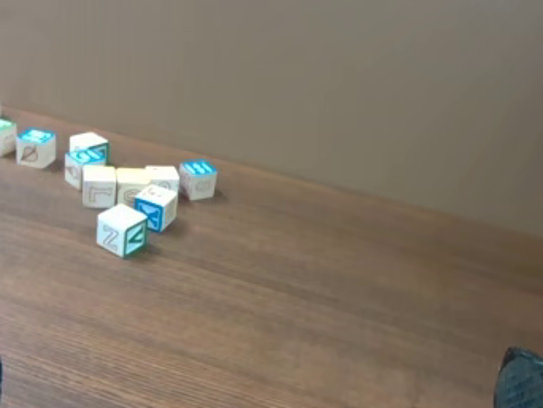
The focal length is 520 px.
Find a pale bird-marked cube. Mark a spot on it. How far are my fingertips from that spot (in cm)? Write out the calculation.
Where the fingertips would meet: pixel (248, 371), depth ≈ 9.5 cm
Pale bird-marked cube: pixel (121, 229), depth ≈ 41.9 cm
Ahead = object depth − fingertip depth = 41.9 − 9.5 = 32.4 cm
Right of the fingertips ≈ -10.4 cm
Down from the fingertips ≈ 0.3 cm
Straight-line distance = √(ahead² + right² + down²) = √(32.4² + (-10.4)² + 0.3²) = 34.0 cm
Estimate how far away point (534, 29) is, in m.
0.529
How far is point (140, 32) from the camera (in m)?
0.615
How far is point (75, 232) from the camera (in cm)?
45.0
